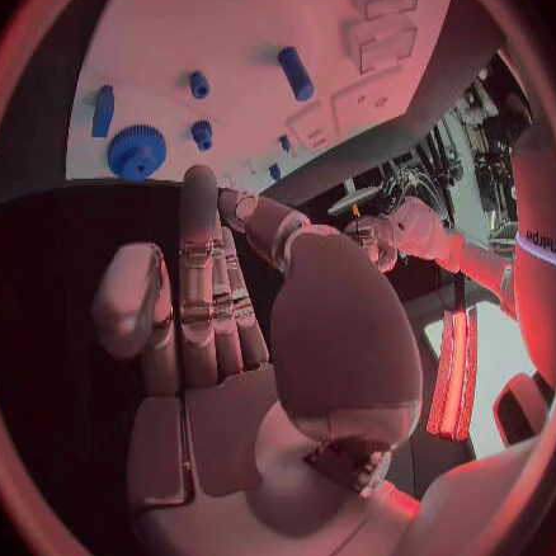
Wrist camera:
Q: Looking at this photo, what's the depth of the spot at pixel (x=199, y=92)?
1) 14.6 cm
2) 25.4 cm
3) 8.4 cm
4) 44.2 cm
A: 3
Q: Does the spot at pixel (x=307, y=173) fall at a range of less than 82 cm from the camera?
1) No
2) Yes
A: 2
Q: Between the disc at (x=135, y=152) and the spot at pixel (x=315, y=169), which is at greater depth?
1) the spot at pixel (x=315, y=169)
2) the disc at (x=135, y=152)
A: 1
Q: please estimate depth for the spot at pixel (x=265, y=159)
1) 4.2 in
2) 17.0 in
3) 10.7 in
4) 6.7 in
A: 3
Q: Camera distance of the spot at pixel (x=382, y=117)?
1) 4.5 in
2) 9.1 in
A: 2
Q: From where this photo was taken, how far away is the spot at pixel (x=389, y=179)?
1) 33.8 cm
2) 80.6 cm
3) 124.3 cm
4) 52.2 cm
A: 3
